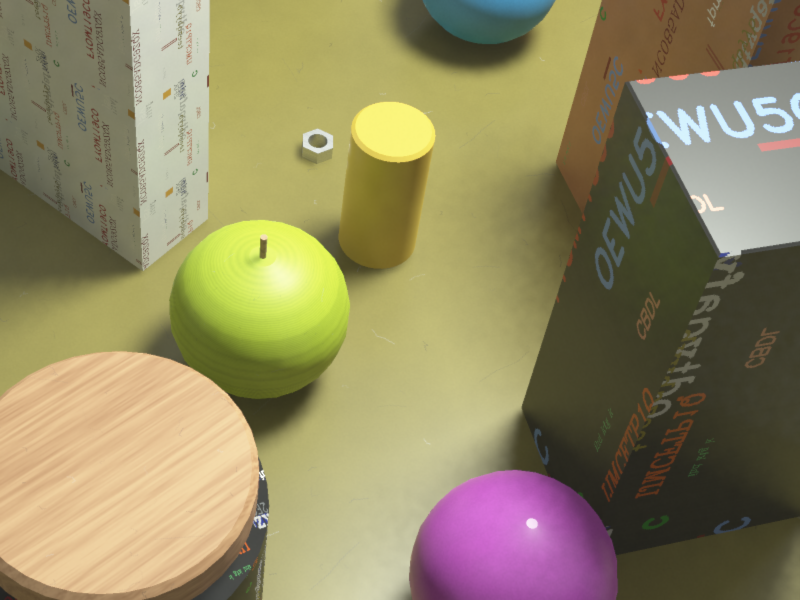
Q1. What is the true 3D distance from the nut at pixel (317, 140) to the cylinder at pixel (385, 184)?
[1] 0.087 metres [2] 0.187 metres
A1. [1]

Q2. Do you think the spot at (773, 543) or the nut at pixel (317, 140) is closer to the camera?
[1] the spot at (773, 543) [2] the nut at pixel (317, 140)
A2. [1]

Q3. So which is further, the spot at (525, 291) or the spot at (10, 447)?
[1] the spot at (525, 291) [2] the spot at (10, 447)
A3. [1]

